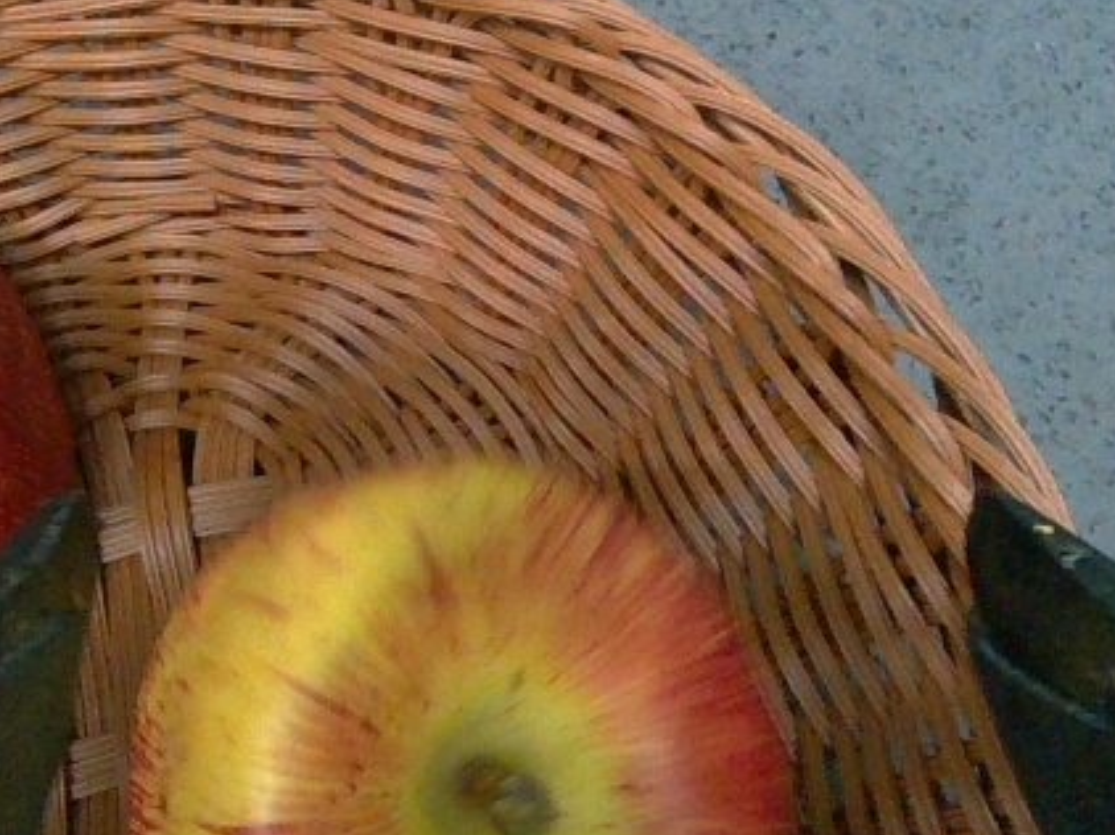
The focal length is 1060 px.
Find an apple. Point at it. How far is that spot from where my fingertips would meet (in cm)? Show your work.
Where the fingertips would meet: at (511, 510), depth ≈ 10.2 cm
Apple: at (463, 693), depth ≈ 9.8 cm
Forward = object depth - fingertip depth = 9.8 - 10.2 = -0.4 cm
Right of the fingertips ≈ -0.5 cm
Down from the fingertips ≈ 1.7 cm
Straight-line distance = √(forward² + right² + down²) = √((-0.4)² + (-0.5)² + 1.7²) = 1.8 cm
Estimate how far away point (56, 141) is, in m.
0.177
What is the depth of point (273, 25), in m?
0.168
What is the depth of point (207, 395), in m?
0.183
